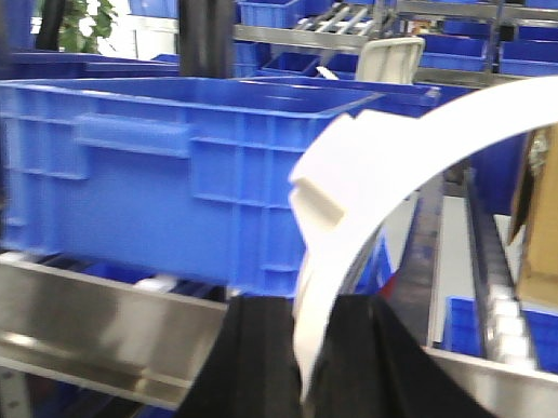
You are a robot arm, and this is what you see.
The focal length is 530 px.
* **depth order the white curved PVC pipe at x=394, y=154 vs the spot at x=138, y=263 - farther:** the spot at x=138, y=263
